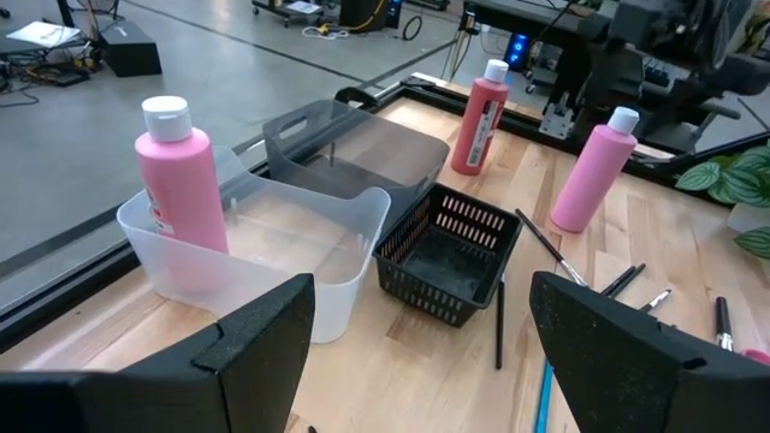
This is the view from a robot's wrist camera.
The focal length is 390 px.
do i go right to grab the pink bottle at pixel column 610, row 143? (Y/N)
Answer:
Y.
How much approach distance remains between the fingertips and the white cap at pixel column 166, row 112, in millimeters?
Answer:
162 mm.
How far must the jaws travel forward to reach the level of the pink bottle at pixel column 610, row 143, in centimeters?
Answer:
35.6 cm.
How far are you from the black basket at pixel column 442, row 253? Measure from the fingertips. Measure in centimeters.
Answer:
33.8 cm.
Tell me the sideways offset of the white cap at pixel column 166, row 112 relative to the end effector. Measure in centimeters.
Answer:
Left: 15.4 cm.
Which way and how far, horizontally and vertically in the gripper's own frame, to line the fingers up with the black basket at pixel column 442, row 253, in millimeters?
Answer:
Right: 50 mm, down: 131 mm.
